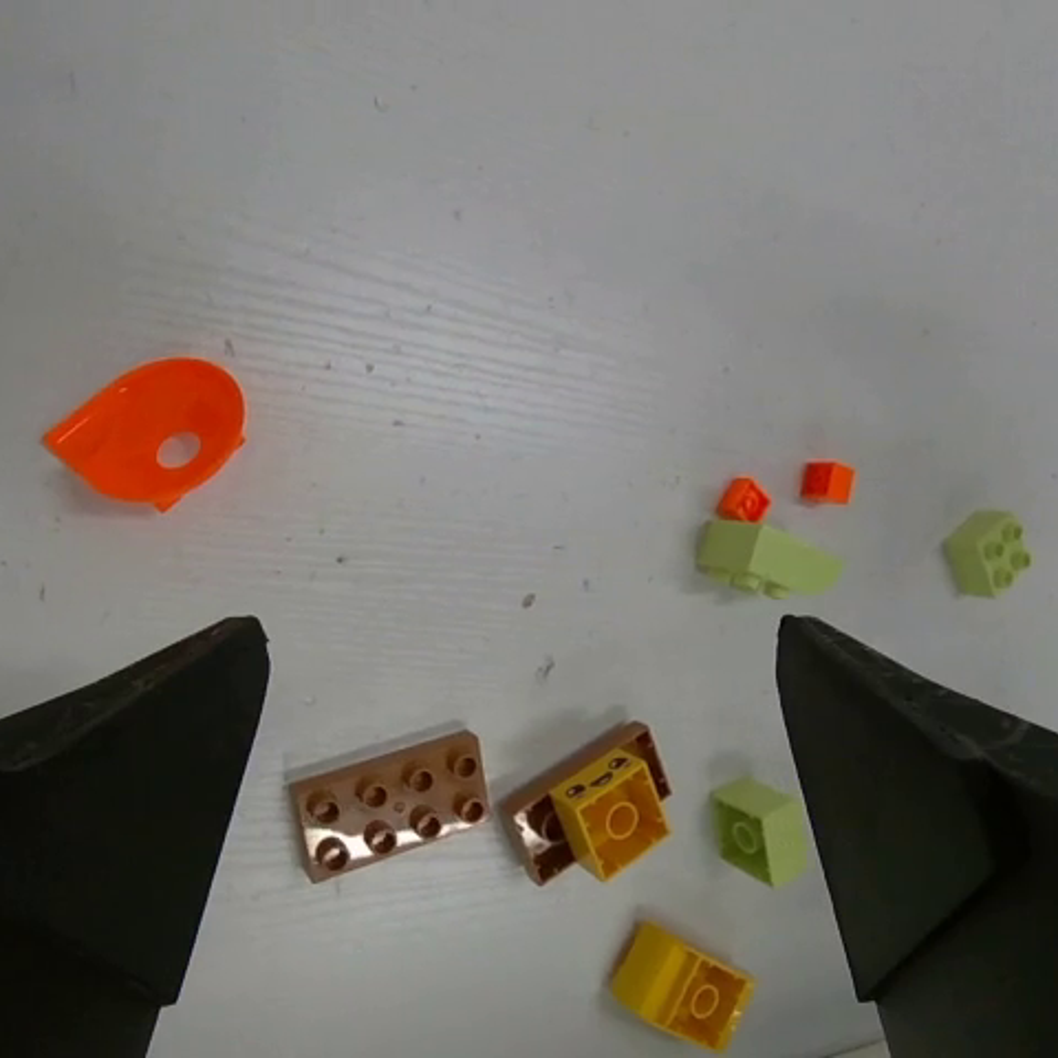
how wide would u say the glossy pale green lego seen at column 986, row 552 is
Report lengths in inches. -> 1.6
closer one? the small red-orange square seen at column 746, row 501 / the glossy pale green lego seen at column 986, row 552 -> small red-orange square
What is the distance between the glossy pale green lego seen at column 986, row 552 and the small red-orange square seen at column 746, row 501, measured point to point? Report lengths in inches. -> 5.9
